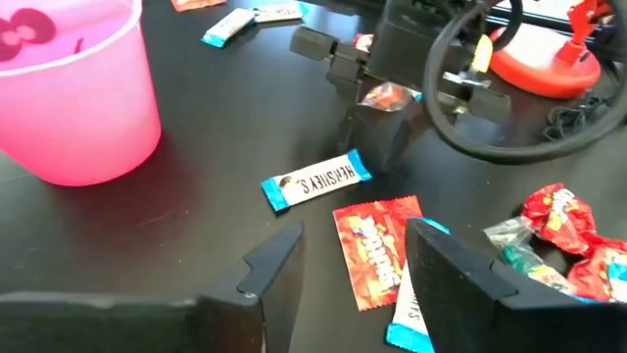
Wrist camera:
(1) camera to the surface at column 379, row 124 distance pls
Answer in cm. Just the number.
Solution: 34.4
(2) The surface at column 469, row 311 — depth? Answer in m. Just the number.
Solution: 0.066
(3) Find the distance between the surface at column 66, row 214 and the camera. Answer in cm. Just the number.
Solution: 24.7
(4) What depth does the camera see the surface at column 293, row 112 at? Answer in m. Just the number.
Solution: 0.343
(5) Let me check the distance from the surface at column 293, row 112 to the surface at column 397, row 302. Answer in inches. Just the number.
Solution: 8.5
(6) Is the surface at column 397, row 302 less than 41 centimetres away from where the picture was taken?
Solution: yes
